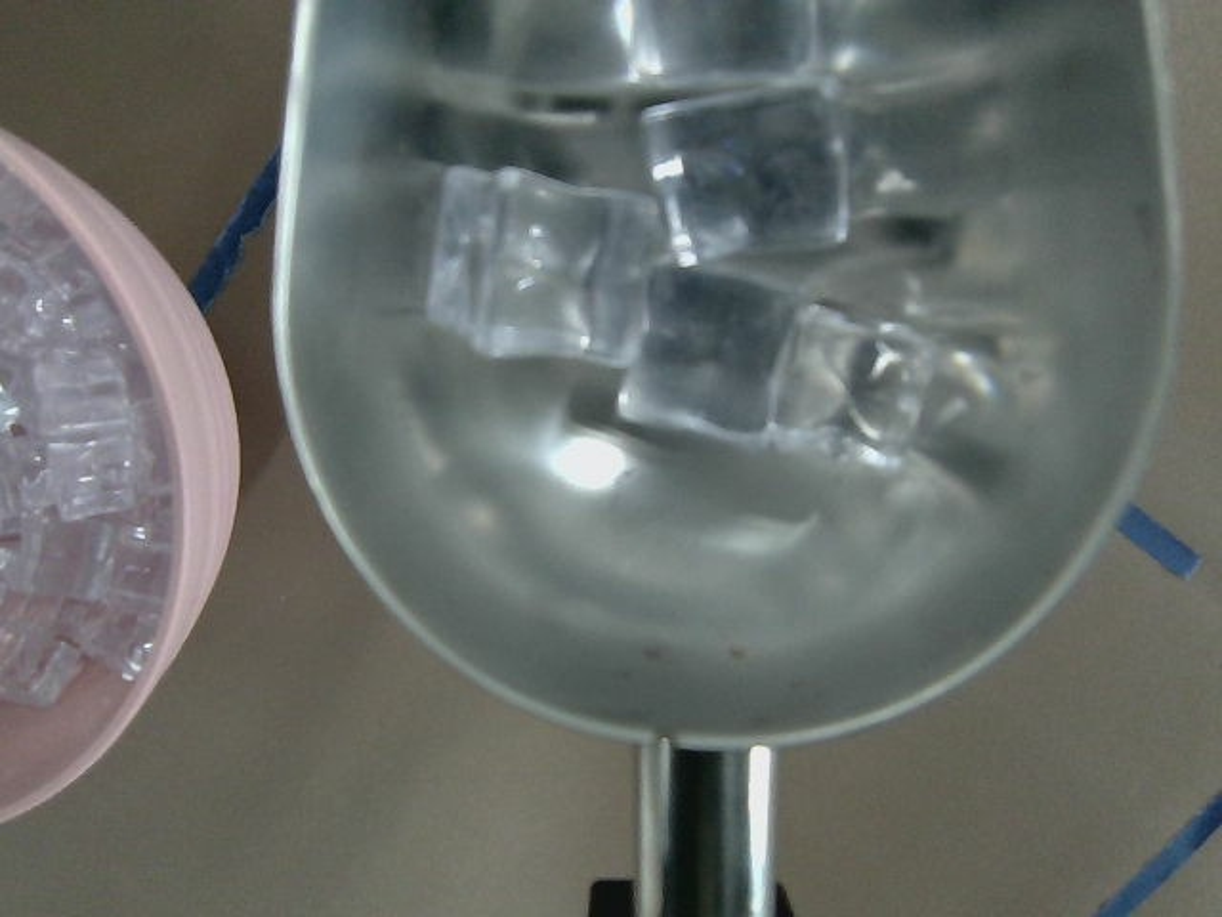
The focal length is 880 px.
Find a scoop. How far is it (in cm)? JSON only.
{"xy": [694, 597], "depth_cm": 10.6}
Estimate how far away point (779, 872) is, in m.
0.331
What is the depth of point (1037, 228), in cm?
12.6
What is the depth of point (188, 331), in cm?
23.4
